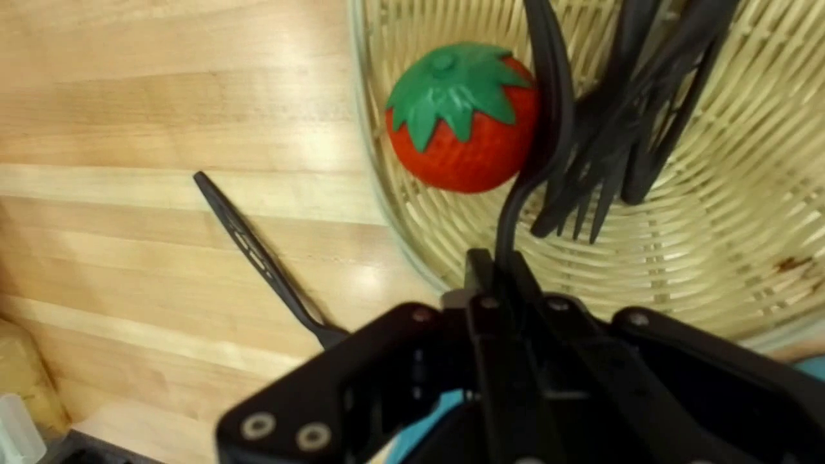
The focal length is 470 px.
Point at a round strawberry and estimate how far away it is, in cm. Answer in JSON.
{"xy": [462, 104], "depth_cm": 14.2}
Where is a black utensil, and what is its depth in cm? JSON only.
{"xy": [256, 255], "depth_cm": 27.5}
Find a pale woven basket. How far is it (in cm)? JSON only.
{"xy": [706, 255], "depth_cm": 18.4}
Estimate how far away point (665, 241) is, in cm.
18.7
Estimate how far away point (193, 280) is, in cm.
32.2
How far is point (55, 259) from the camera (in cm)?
38.1
